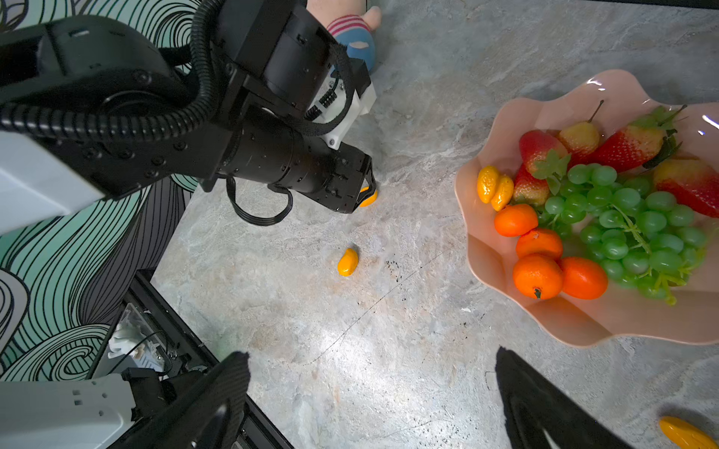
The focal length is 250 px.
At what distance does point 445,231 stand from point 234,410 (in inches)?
12.09

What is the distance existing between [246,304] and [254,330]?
4.6 centimetres

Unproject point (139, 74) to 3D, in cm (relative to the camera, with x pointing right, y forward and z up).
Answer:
(-10.8, 11.8, 6.4)

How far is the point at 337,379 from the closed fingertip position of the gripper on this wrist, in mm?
316

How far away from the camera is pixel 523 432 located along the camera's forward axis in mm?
84

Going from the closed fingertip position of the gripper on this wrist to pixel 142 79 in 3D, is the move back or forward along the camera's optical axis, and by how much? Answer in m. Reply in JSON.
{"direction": "forward", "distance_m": 0.025}

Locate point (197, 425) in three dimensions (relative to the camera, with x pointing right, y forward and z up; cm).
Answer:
(-4.3, 6.2, -4.7)

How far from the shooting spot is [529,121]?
291 millimetres

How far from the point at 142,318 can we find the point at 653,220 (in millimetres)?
809

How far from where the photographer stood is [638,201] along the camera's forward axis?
22.8 centimetres

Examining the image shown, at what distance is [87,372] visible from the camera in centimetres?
56.4

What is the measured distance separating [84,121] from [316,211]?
1.058 ft

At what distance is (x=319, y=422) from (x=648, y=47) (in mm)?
620

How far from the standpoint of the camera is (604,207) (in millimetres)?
254

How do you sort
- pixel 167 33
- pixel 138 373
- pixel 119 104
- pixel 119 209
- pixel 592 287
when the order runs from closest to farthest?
pixel 119 104 → pixel 592 287 → pixel 138 373 → pixel 167 33 → pixel 119 209

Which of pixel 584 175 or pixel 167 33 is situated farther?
pixel 167 33

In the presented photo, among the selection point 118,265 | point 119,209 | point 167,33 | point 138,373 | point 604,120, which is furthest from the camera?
point 118,265

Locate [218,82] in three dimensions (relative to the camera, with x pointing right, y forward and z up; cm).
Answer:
(-9.1, 15.1, 7.8)

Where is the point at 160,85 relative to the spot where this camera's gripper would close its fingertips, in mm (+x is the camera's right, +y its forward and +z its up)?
(-102, 30, 113)

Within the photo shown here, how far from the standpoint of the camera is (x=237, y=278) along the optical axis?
0.462m

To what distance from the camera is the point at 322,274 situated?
402mm

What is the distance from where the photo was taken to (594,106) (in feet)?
0.870

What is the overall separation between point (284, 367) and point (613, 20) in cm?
64.0

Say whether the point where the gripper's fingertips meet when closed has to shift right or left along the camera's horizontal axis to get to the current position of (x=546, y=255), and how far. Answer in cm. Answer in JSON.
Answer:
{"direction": "right", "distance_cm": 17.7}

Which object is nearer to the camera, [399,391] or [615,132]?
[615,132]

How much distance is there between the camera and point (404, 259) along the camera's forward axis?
36.0 centimetres

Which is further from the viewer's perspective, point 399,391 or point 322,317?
point 322,317
